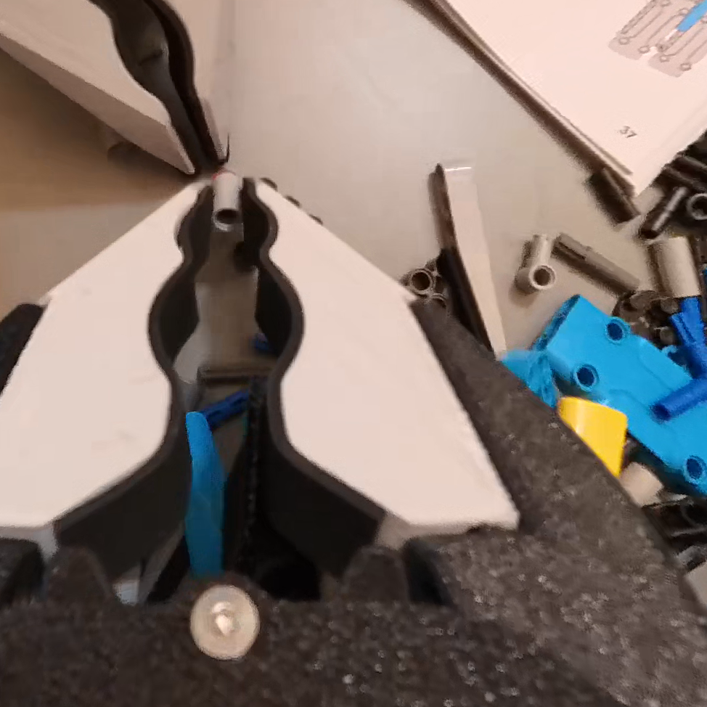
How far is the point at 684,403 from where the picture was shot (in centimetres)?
16.8

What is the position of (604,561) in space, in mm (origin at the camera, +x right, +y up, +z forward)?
(24, -20, 71)

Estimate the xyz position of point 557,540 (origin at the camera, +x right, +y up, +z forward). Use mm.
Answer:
(20, -18, 72)

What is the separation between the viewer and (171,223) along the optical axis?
0.107 meters

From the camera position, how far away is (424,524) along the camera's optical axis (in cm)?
7.1

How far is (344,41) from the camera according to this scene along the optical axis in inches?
6.46

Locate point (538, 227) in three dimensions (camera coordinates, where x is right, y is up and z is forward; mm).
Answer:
(50, 38, 176)

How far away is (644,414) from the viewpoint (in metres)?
0.170

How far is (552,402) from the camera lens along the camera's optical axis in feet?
0.542

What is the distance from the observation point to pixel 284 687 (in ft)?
0.174

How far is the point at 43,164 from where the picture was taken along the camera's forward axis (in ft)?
0.483

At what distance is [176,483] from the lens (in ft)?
0.248
